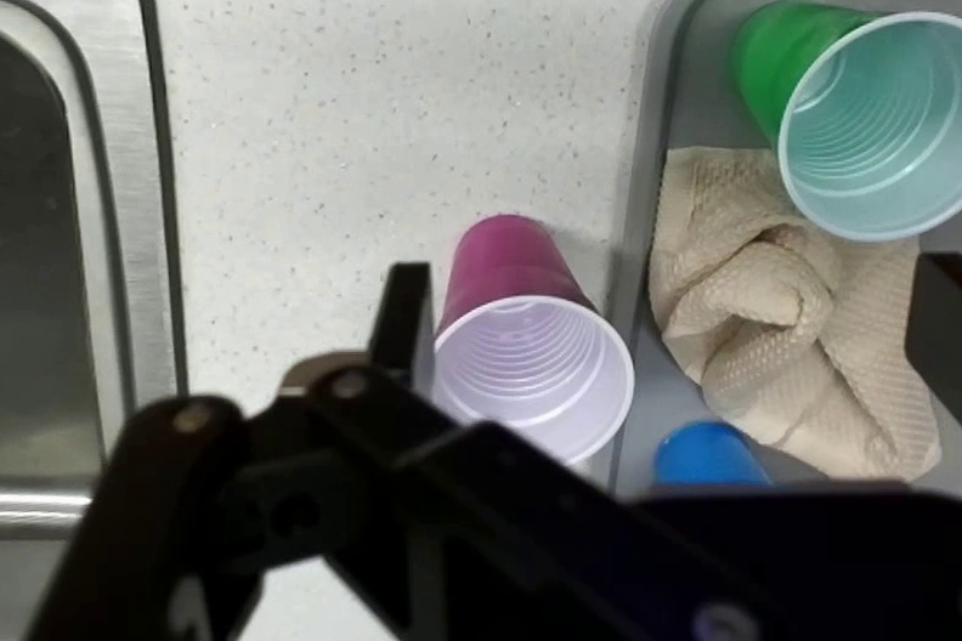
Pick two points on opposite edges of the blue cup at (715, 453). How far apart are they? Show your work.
True span ≈ 5.6 cm
Edges: (655, 453), (752, 453)
Apparent span = 752 - 655 = 97 px
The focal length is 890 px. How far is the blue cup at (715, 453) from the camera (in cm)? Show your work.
Depth = focal length * true span / apparent span = 890 * 5.6 / 97 = 51.4 cm
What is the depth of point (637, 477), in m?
0.55
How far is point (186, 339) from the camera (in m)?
0.49
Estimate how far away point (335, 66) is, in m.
0.44
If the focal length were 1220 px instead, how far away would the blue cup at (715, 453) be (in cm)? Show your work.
Depth = focal length * true span / apparent span = 1220 * 5.6 / 97 = 70.4 cm
